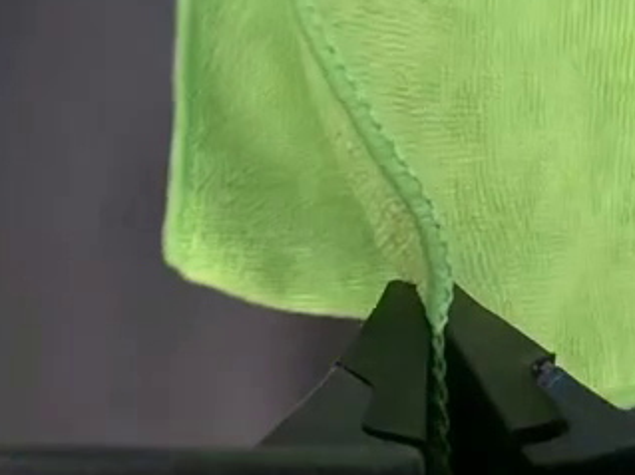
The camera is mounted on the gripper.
### Going by depth from the camera, is the point at (x=221, y=402) the nearer one relative to the point at (x=401, y=346)? True or false?
False.

### Going by depth from the camera, is the point at (x=90, y=203) the nearer one relative to the point at (x=413, y=364)? True or false?
False.

### Going by depth from the camera, is the point at (x=375, y=322) the nearer one relative to the point at (x=158, y=10)? True or false?
True.

### Guess how far the point at (x=273, y=454) is from the lens. I need it in centimetres. Round it. Leave out the unit.
4

